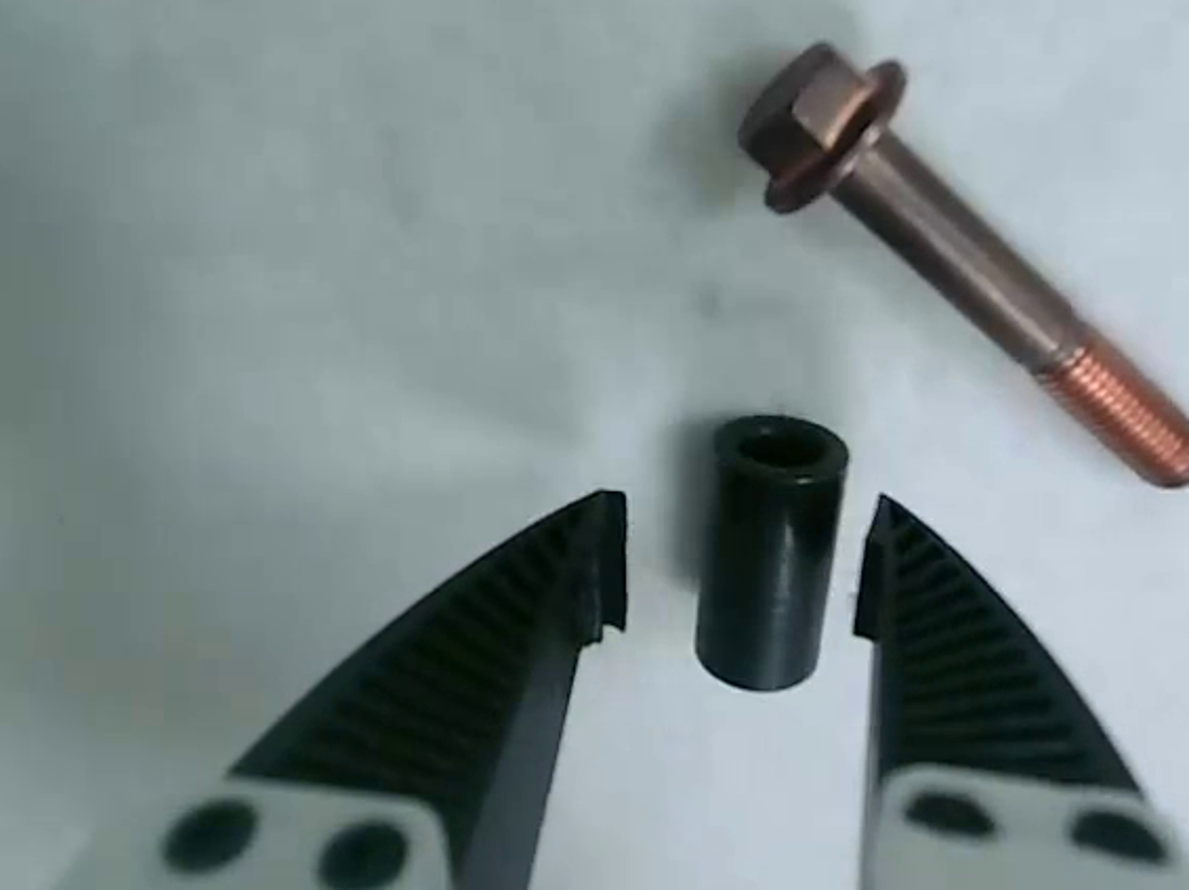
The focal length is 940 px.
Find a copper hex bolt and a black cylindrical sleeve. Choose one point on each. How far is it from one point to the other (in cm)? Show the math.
Copper hex bolt: at (965, 286), depth ≈ 11.1 cm
Black cylindrical sleeve: at (767, 548), depth ≈ 12.1 cm
Difference in the image plane ≈ 4.0 cm
Depth difference = 12.1 − 11.1 = 1.0 cm
Distance = √(difference in the image plane² + depth difference²) = √(4.0² + 1.0²) = 4.1 cm
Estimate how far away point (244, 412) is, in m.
0.13
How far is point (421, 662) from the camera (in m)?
0.10
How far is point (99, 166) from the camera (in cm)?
11.6
